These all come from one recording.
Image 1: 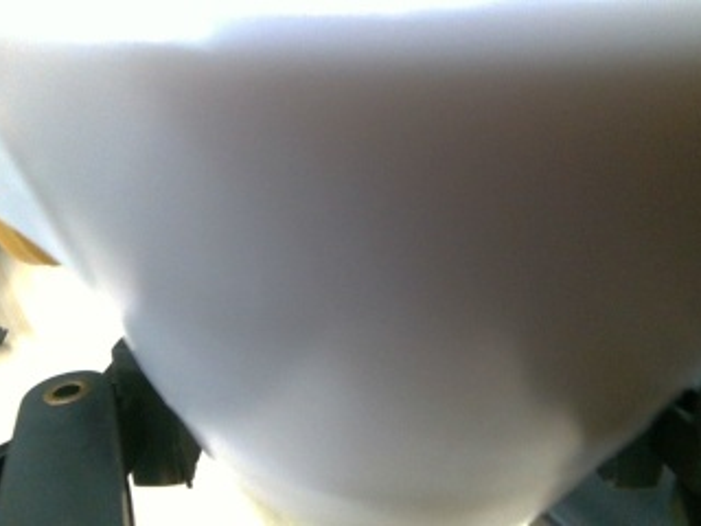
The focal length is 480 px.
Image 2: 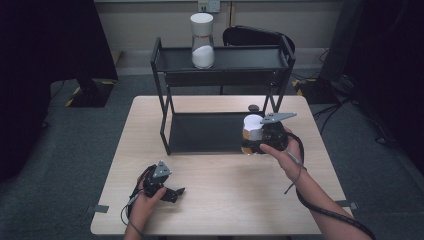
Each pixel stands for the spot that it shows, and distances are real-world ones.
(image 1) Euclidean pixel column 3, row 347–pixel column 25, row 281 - 5 cm.
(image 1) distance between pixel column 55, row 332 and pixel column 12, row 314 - 4 cm.
